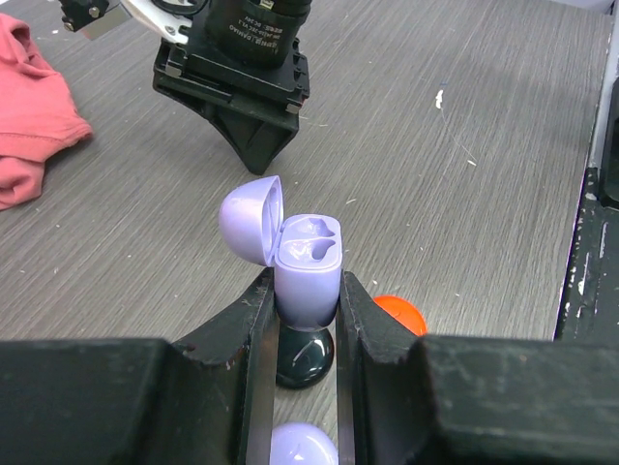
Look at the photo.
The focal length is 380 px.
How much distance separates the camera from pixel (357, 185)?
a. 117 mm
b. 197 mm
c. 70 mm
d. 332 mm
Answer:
d
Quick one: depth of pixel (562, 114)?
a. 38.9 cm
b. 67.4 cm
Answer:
a
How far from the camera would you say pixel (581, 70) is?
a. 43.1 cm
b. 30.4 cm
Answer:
a
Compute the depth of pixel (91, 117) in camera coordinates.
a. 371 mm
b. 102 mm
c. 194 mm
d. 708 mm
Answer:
a
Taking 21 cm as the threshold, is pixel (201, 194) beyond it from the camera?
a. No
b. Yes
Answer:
b
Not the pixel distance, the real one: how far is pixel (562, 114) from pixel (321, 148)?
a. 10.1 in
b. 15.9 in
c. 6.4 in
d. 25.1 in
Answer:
a
